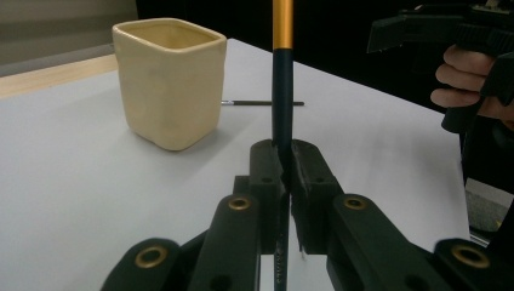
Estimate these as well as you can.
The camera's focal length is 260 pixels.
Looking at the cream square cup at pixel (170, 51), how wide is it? ~9.6cm
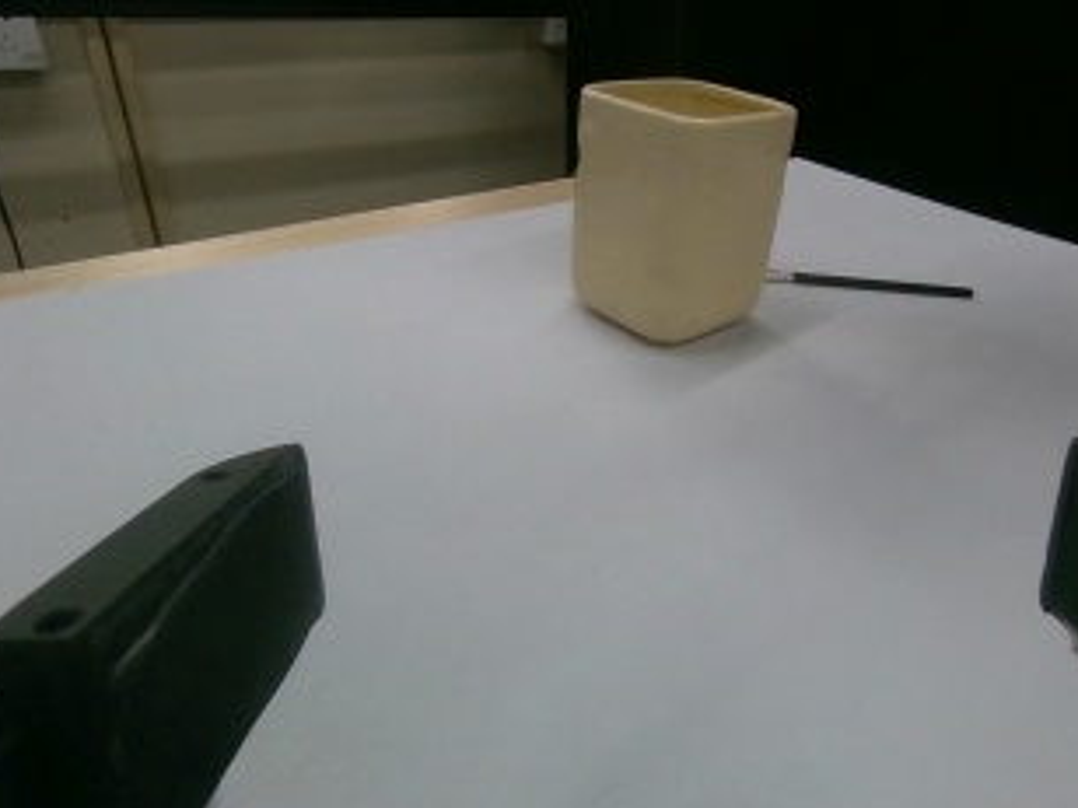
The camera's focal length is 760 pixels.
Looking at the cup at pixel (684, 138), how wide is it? ~9.6cm
